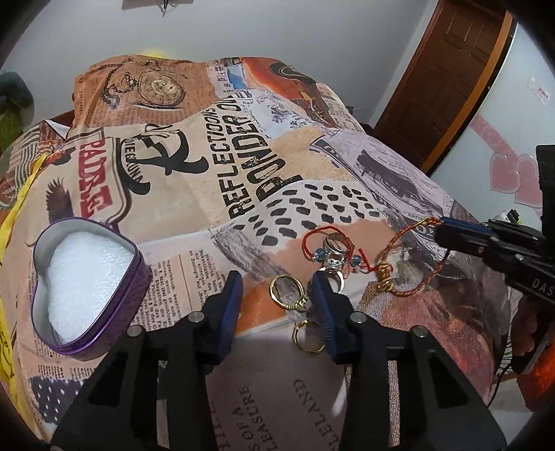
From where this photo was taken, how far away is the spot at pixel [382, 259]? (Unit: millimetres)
147
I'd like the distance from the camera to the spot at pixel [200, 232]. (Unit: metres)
0.170
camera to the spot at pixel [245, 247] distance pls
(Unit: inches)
5.6
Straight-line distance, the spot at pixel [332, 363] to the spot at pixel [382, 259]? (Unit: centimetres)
8.8
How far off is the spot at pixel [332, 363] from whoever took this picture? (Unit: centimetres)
9.3
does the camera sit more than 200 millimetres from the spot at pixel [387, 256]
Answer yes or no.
no
